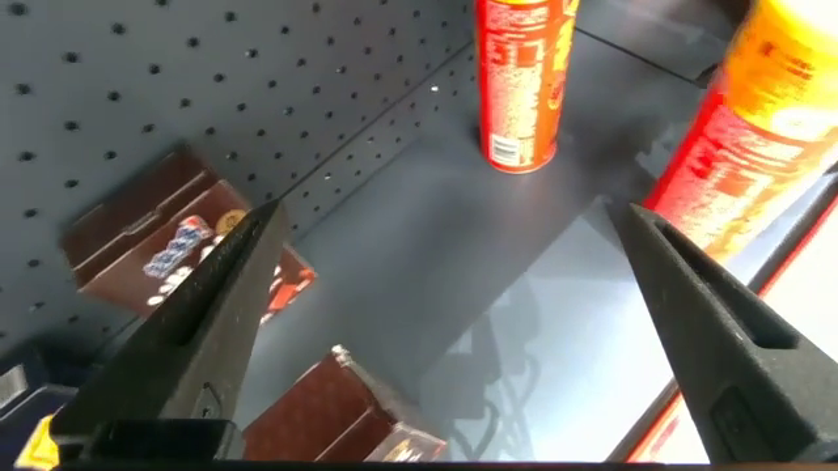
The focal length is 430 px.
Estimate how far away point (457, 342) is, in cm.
31.5
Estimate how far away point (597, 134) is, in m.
0.38
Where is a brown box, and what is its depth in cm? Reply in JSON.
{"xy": [338, 419], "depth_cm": 16.2}
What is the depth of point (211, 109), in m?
0.26
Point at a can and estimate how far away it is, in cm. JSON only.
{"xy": [525, 26], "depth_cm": 24.5}
